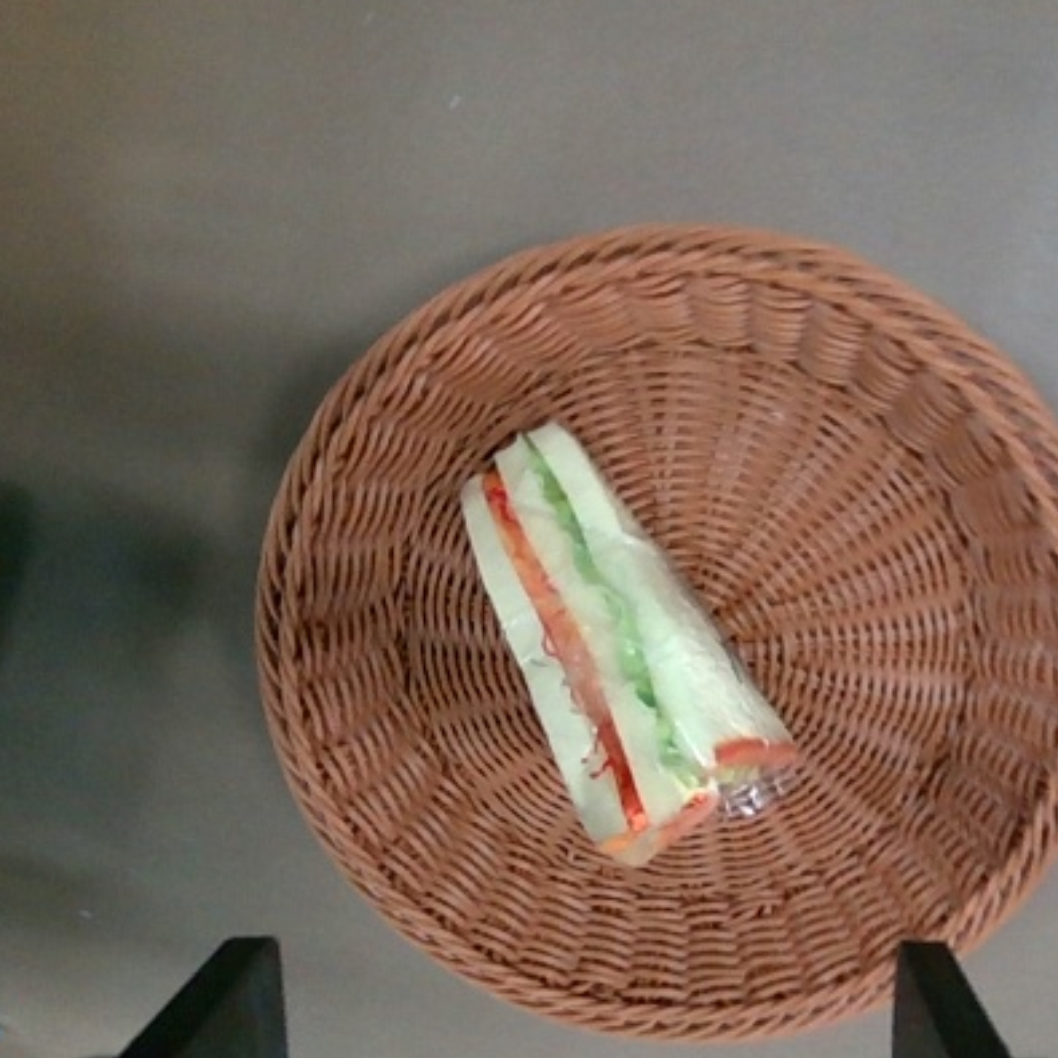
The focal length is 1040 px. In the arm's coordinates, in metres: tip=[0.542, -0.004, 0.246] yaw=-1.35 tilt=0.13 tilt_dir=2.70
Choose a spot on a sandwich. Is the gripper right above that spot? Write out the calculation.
Sandwich: at (612, 652)
Going straight down, the gripper lands at: (666, 680)
Gap right in the image ≈ -0.016 m
Gap up in the image ≈ 0.005 m
Image right, in the arm's axes = (cos(yaw), sin(yaw)) = (cos(-1.35), sin(-1.35)) = (0.219, -0.976)
Image up, in the arm's axes = (-sin(yaw), cos(yaw)) = (0.976, 0.219)
Move = gap right × image right + gap up × image up = -0.016 × (0.219, -0.976) + 0.005 × (0.976, 0.219) = (0.001, 0.017) m
Goal = tip + move = (0.542, -0.004) + (0.001, 0.017) = (0.543, 0.013) m
Length of the move = √(0.001² + 0.017²) = 0.017 m
Lined up (within 0.02 m)? 0.017 < 0.02, so yes
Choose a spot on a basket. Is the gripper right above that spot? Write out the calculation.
Basket: at (936, 499)
Going straight down, the gripper lands at: (666, 680)
Gap right in the image ≈ 0.089 m
Gap up in the image ≈ 0.037 m
Image right, in the arm's axes = (cos(yaw), sin(yaw)) = (cos(-1.35), sin(-1.35)) = (0.219, -0.976)
Image up, in the arm's axes = (-sin(yaw), cos(yaw)) = (0.976, 0.219)
Move = gap right × image right + gap up × image up = 0.089 × (0.219, -0.976) + 0.037 × (0.976, 0.219) = (0.056, -0.079) m
Goal = tip + move = (0.542, -0.004) + (0.056, -0.079) = (0.598, -0.083) m
Length of the move = √(0.056² + (-0.079)²) = 0.097 m
Lined up (within 0.02 m)? 0.097 ≥ 0.02, so no
